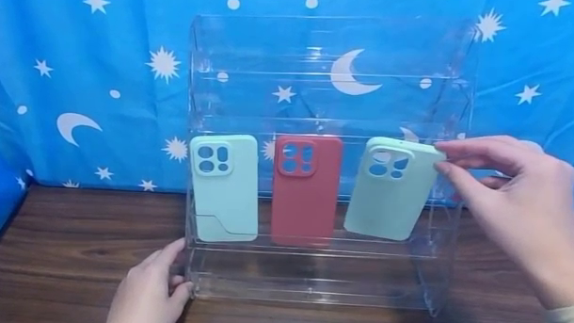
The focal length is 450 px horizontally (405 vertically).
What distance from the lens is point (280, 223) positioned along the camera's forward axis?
0.552 m

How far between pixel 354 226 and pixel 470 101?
0.232 m

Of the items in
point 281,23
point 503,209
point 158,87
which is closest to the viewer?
point 503,209

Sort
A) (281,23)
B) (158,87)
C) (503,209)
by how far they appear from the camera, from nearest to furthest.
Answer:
(503,209) → (281,23) → (158,87)

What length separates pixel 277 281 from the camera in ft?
2.013

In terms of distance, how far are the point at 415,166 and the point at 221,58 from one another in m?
0.281

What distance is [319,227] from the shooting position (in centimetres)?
55.3

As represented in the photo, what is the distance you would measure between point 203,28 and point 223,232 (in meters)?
0.278

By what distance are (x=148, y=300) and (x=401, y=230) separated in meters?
0.295

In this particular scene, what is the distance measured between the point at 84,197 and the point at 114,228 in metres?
0.113

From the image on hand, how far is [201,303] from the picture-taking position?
57.3 centimetres

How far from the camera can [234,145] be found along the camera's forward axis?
506mm

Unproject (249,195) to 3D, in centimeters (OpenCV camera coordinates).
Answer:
(-4.5, 4.5, 53.8)

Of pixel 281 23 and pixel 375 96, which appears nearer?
pixel 281 23

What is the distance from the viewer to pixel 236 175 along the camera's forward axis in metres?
0.520

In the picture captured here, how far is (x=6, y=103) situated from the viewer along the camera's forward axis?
624 millimetres

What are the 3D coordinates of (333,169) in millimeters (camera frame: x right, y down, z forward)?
(52, 10, 521)

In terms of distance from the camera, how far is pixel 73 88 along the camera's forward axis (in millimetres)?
608

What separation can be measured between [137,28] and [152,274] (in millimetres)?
328

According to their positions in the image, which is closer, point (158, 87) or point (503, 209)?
point (503, 209)

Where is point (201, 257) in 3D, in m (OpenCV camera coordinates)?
(-0.121, 0.152, 0.629)

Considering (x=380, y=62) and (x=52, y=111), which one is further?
(x=52, y=111)

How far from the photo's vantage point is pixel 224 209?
539mm
